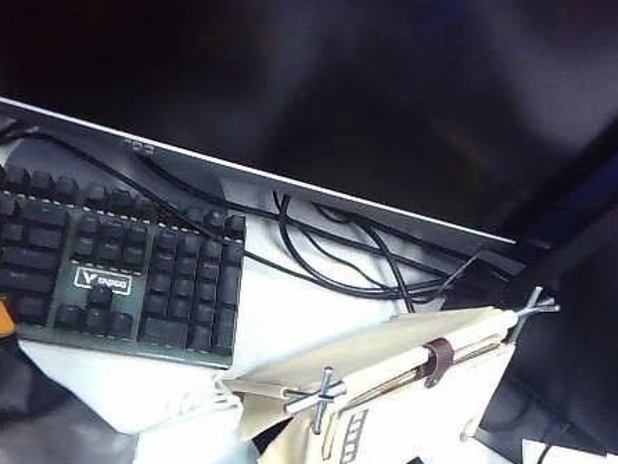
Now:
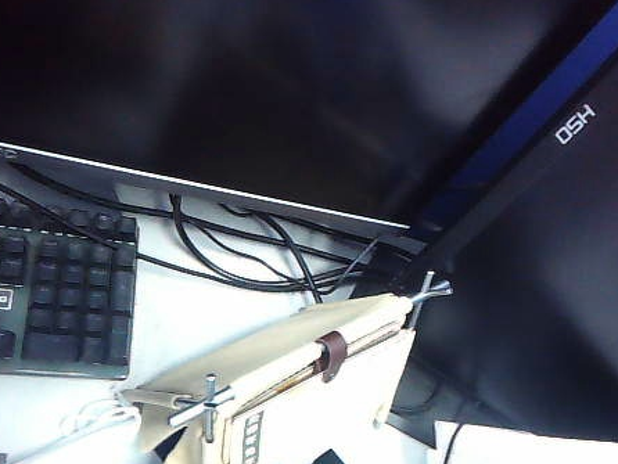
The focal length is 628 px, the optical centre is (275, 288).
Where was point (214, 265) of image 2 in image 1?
[311, 268]
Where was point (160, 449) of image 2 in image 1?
[258, 439]
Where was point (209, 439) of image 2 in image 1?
[317, 431]
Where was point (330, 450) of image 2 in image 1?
[417, 458]
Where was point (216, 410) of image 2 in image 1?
[328, 403]
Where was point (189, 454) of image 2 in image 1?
[290, 446]
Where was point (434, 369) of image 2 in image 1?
[526, 387]
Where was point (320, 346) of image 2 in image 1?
[427, 351]
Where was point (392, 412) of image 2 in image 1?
[480, 426]
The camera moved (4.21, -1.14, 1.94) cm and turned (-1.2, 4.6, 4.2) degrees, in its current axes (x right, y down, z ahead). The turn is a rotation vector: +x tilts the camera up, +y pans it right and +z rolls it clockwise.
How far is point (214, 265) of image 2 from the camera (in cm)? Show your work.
Match in image 1: (311, 268)
Lens distortion: small
Corrected for the turn = (311, 268) rotated by (1.2, -4.6, -4.2) degrees = (259, 254)
Parallax in x = 259 - 214 = 45 px
Pixels from centre = 259 - 275 = -16 px
Depth = (focal length * move right - pixels from centre * move ahead) / parallax = (628 * 4.21 - (-16) * 1.94) / 45 = (2643.88 - (-31.04)) / 45 = 2674.92 / 45 = 59.4 cm
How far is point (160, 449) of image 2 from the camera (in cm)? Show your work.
Match in image 1: (258, 439)
Lens distortion: small
Corrected for the turn = (258, 439) rotated by (1.2, -4.6, -4.2) degrees = (218, 429)
Parallax in x = 218 - 160 = 58 px
Pixels from centre = 218 - 275 = -57 px
Depth = (focal length * move right - pixels from centre * move ahead) / parallax = (628 * 4.21 - (-57) * 1.94) / 58 = (2643.88 - (-110.58)) / 58 = 2754.46 / 58 = 47.5 cm
